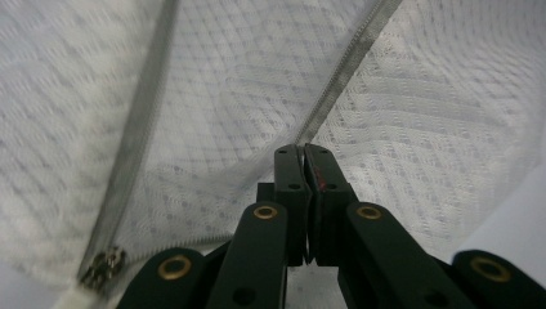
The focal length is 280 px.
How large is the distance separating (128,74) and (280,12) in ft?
0.271

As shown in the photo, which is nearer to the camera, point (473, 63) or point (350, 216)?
point (350, 216)

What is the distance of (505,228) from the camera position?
0.115 metres

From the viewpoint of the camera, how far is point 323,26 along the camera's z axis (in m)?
0.140

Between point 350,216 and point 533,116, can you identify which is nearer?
point 350,216

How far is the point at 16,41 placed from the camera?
5.42 inches

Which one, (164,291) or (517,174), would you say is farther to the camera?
(517,174)

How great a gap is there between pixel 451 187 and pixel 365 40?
0.263ft

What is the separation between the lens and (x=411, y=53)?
0.144 m

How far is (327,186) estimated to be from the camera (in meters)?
0.076

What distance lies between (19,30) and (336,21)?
160 millimetres

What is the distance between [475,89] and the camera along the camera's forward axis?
139mm

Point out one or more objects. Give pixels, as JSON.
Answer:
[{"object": "metal slider", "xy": [103, 267]}]

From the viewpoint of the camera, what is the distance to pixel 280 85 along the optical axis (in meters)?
0.134

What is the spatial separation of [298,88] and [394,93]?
4.9cm

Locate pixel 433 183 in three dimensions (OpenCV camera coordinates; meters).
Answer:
(0.072, 0.013, 0.123)

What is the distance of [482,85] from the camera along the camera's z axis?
0.459 ft

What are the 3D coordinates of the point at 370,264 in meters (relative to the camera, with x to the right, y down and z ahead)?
(0.019, 0.022, 0.054)
